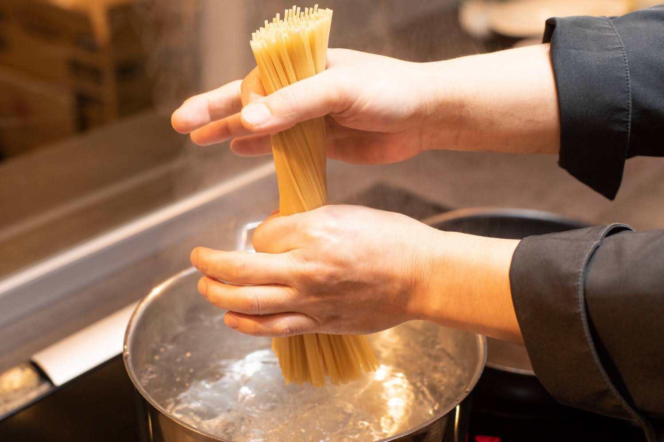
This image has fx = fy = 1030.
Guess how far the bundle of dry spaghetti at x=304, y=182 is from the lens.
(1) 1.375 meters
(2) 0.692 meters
2
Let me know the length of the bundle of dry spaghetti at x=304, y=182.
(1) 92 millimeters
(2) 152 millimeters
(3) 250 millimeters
3
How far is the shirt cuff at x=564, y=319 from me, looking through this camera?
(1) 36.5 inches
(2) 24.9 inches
2
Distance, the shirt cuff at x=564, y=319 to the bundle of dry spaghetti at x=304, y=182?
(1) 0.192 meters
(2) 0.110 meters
1
